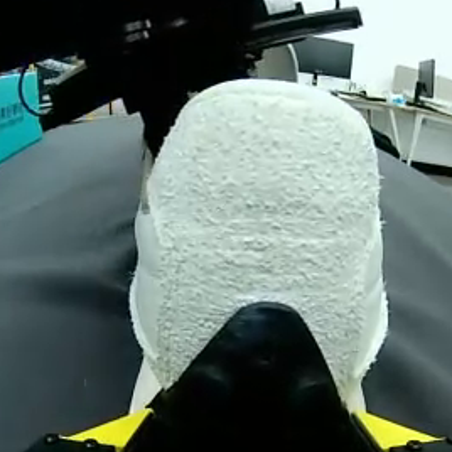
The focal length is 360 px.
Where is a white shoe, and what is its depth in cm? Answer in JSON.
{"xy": [260, 196], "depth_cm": 8.2}
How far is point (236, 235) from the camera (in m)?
0.084
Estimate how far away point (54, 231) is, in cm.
25.8
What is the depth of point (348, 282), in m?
0.087
